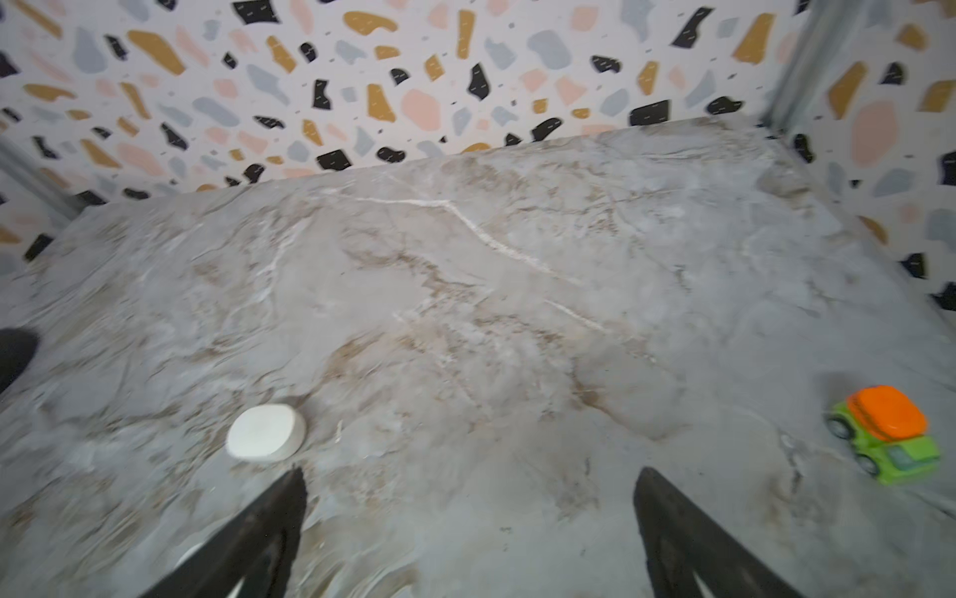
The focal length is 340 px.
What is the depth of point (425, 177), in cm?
50.0
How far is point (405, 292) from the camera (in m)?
0.374
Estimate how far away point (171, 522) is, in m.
0.273
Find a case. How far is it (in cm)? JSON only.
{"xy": [267, 432], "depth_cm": 27.6}
